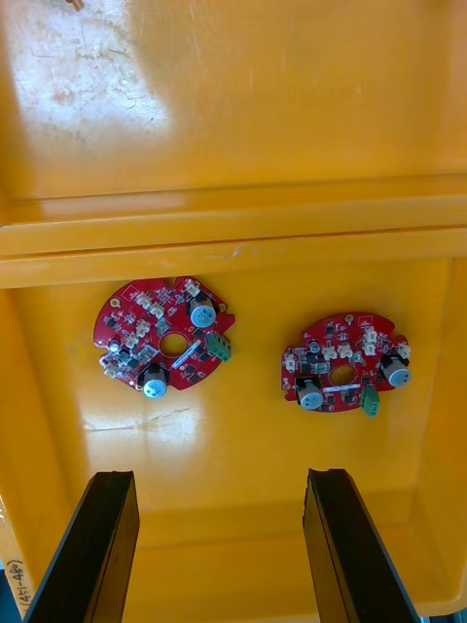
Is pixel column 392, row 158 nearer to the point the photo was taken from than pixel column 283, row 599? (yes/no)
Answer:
yes
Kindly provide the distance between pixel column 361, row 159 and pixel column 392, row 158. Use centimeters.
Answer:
2.0 cm
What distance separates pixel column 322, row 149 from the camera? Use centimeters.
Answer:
23.3 cm
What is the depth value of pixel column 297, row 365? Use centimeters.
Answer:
27.1 cm
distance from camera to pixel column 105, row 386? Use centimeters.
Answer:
28.2 cm
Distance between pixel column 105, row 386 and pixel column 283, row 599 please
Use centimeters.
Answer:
22.5 cm
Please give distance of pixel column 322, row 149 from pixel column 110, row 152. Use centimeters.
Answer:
12.8 cm
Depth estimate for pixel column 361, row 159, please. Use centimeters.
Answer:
23.6 cm
